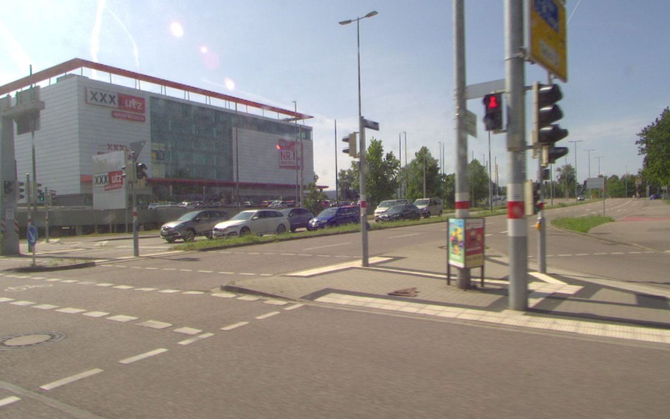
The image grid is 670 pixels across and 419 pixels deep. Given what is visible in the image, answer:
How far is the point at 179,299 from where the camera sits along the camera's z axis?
7.96 m

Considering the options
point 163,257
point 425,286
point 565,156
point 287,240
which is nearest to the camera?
point 425,286

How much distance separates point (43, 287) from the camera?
9.82 meters

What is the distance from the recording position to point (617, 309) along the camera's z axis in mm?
7108

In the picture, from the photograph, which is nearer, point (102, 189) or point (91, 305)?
point (91, 305)

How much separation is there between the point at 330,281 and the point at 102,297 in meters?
4.21

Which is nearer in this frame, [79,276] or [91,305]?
[91,305]

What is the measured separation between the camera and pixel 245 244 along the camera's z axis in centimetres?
1927

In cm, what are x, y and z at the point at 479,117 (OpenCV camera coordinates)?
(294, -180, 972)

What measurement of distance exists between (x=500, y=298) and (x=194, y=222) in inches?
769

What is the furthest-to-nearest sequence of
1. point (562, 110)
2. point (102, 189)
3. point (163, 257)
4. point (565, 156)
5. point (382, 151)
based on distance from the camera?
point (382, 151), point (102, 189), point (163, 257), point (565, 156), point (562, 110)

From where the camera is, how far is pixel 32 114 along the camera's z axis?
19474mm

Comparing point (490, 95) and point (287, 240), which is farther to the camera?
point (287, 240)

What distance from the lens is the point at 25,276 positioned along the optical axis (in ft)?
38.7

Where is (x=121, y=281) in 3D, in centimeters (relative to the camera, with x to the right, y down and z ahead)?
(-480, 155, 1060)

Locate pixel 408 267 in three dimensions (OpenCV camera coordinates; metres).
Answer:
(1.80, 1.36, 11.62)

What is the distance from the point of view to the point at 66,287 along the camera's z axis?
975 cm

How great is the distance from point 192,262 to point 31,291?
5.01 m

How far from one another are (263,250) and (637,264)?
1151 cm

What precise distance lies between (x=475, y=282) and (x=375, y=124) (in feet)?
16.1

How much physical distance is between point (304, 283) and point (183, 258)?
732 centimetres

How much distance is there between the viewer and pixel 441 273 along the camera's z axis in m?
10.7

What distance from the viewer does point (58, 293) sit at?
8945mm
